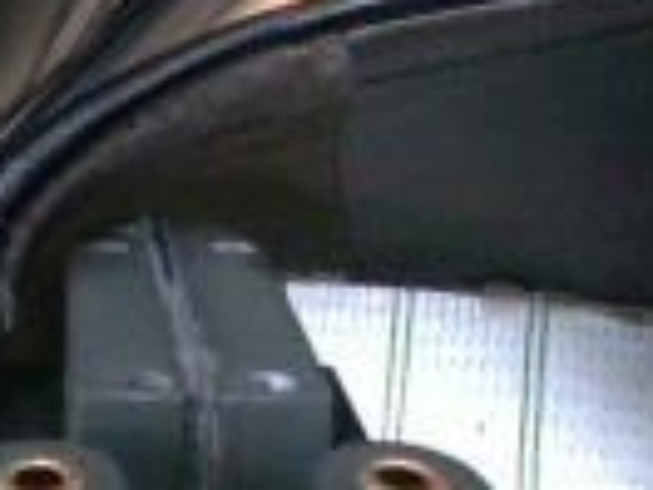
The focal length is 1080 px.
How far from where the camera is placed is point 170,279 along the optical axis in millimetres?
95

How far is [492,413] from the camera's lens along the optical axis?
152 mm

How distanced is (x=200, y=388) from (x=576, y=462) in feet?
0.26

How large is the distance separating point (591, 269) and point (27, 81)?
7.8cm

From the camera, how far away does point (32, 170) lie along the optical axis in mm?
97

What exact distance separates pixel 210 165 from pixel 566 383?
0.06 meters

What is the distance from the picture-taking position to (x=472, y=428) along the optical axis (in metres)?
0.15

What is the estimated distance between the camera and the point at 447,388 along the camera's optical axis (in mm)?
155

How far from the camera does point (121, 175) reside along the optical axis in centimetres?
10.5

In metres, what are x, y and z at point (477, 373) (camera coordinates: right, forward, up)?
(0.019, 0.154, -0.017)

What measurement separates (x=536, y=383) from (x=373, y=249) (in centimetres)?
2.8

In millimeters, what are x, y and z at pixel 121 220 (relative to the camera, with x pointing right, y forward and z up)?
(-21, 110, 3)

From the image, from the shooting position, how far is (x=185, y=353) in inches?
3.27

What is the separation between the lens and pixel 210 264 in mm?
98

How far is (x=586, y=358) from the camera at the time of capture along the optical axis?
150 mm

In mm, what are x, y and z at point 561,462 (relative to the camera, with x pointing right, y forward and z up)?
(29, 147, -28)
